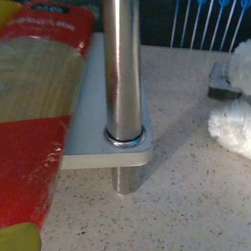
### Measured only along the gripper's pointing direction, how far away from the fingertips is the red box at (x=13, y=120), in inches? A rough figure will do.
approx. 2 in

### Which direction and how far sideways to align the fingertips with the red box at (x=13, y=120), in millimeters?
left: 81 mm

